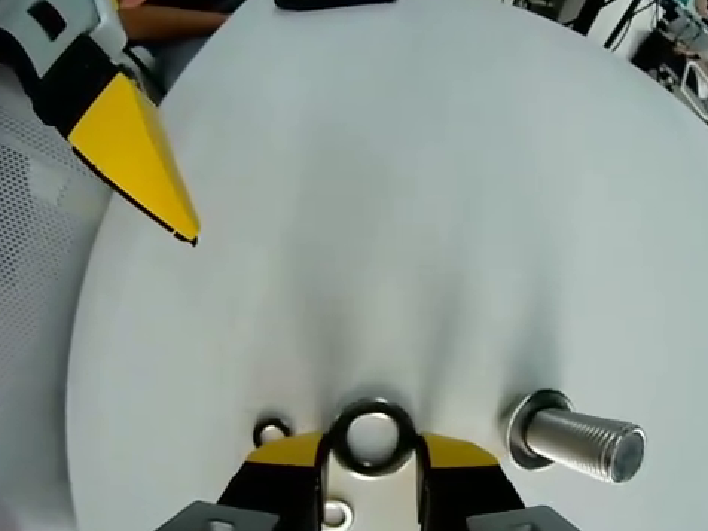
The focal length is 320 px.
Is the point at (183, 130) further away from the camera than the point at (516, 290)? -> Yes.
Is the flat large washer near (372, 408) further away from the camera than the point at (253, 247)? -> No.
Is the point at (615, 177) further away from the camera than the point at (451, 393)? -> Yes.
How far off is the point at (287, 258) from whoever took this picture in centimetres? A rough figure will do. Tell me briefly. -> Somewhere near 14cm.
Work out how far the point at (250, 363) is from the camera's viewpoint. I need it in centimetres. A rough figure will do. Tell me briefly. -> It's roughly 13cm from the lens.
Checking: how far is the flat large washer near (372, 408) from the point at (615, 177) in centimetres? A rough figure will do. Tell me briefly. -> Best guess: 21cm.
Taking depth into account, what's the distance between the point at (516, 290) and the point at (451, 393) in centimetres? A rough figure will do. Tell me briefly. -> It comes to 6cm.
